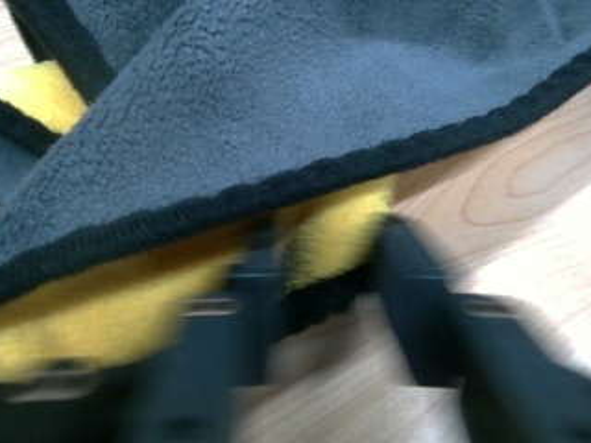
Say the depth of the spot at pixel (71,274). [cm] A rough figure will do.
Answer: Around 8 centimeters.
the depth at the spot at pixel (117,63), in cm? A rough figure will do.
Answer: Estimated at 11 centimeters.
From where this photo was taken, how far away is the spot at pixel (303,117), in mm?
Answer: That's 94 millimeters.
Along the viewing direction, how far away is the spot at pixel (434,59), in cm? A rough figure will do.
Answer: Depth: 12 centimeters.
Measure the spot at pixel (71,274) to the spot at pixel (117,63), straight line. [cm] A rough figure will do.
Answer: It's about 6 centimeters.
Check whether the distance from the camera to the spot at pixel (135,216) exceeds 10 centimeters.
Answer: no
